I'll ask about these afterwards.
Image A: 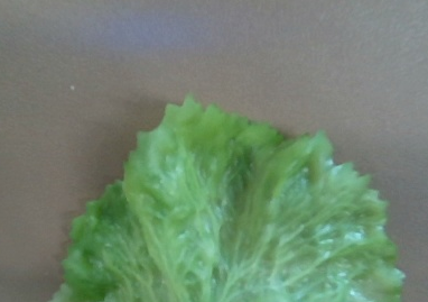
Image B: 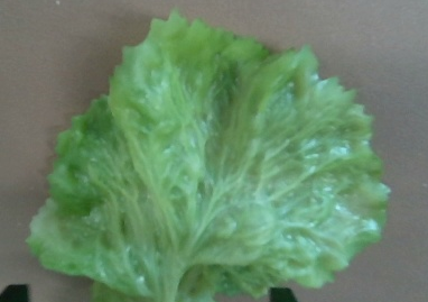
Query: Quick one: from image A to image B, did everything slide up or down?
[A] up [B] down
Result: [A] up
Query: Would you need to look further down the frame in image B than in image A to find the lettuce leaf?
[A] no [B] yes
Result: [A] no
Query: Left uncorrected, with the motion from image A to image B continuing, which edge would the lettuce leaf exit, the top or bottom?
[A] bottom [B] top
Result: [B] top
